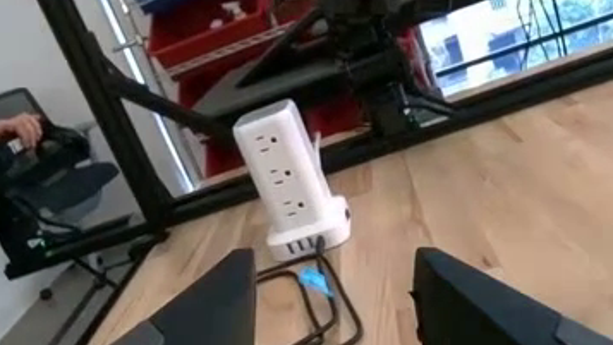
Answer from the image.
### Compute the depth of the spot at pixel (440, 122) in camera coordinates. Give it in cm.
74.5 centimeters

### Tell me which of the spot at pixel (138, 280) and the spot at pixel (155, 76) is more distant from the lens.
the spot at pixel (155, 76)

### What depth would a depth sensor at the camera report for the spot at pixel (500, 26)? Give it in cm.
333.3 centimeters

